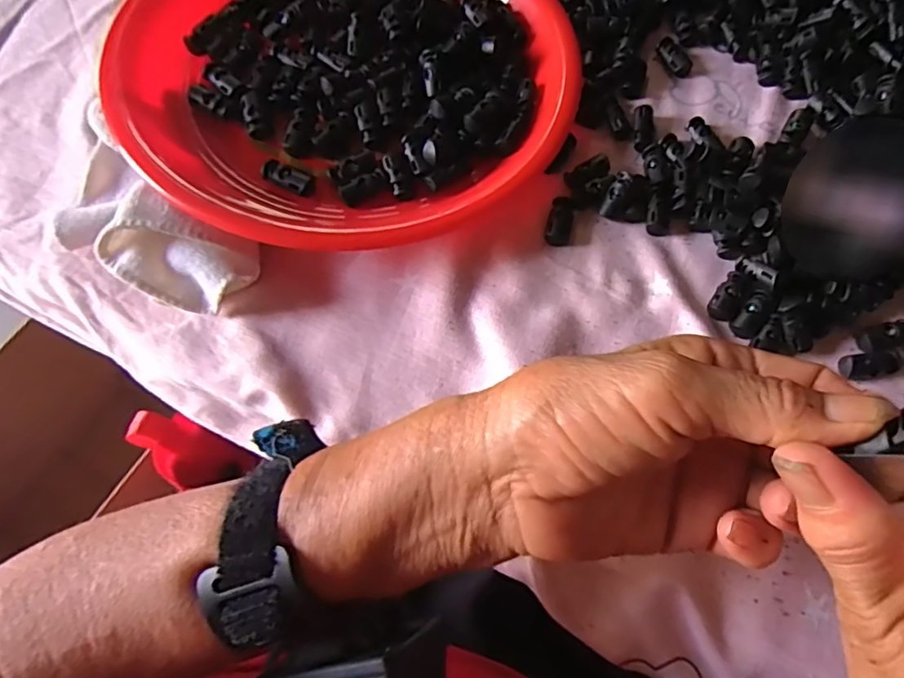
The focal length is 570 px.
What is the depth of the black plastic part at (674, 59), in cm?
37.1
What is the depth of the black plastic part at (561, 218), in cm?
32.2
